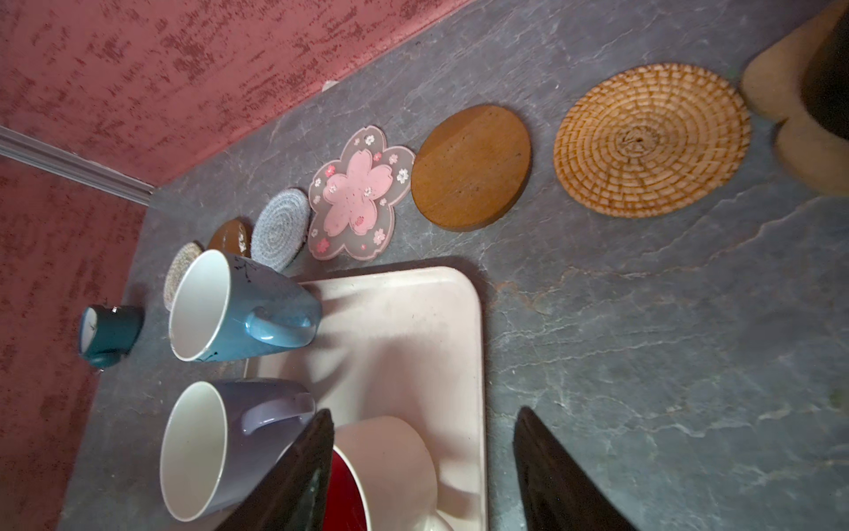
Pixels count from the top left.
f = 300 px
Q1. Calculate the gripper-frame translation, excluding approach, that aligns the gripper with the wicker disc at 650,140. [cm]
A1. 15.5 centimeters to the right and 6.6 centimeters up.

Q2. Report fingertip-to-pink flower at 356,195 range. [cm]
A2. 27.3 centimeters.

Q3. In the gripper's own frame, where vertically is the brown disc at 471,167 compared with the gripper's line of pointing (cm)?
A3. 4.0 centimeters up.

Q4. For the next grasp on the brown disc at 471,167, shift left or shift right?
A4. Right.

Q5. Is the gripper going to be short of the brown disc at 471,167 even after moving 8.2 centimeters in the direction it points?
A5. Yes.

